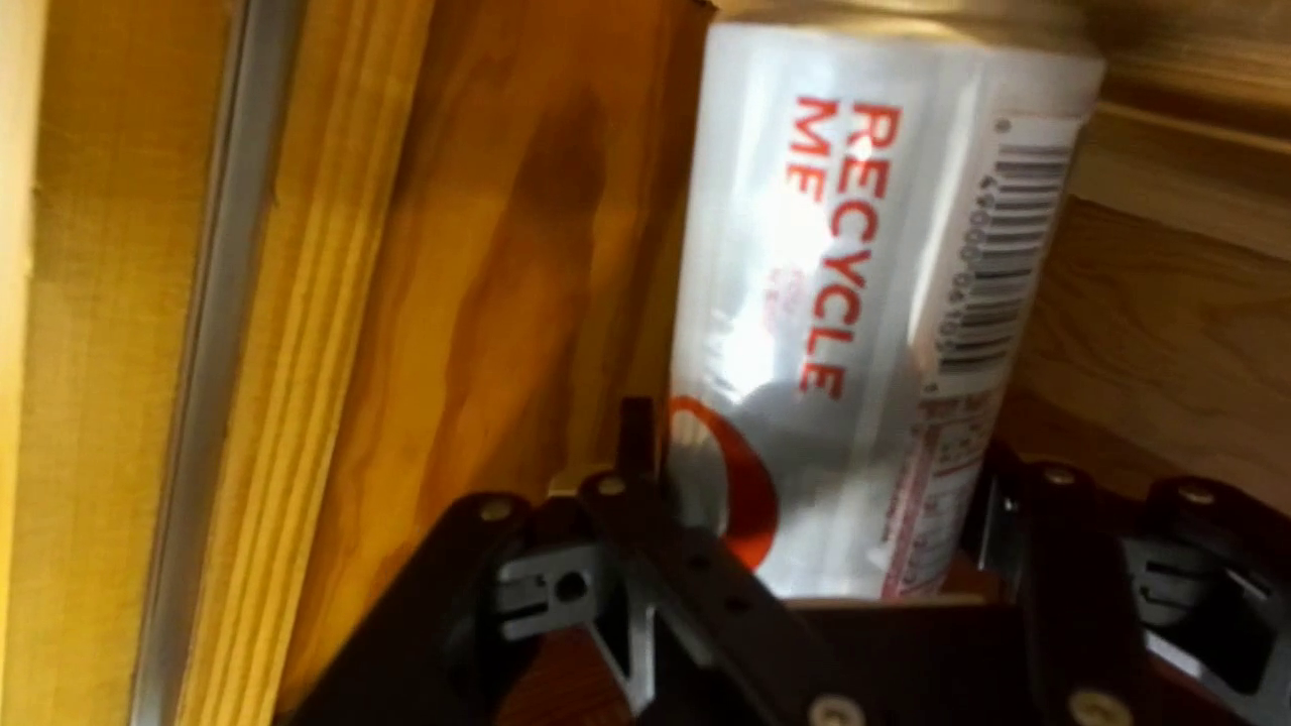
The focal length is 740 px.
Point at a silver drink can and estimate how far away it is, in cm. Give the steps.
Location: (858, 282)
Edges: (679, 284), (1024, 321)
Apparent size = √((1024 - 679)² + (321 - 284)²) = 347 px
Real size ≈ 5.6 cm
Depth = focal length × real size / apparent size = 740 × 5.6 / 347 = 11.9 cm
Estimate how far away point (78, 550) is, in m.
0.167
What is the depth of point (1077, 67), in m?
0.101
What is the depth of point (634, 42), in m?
0.227
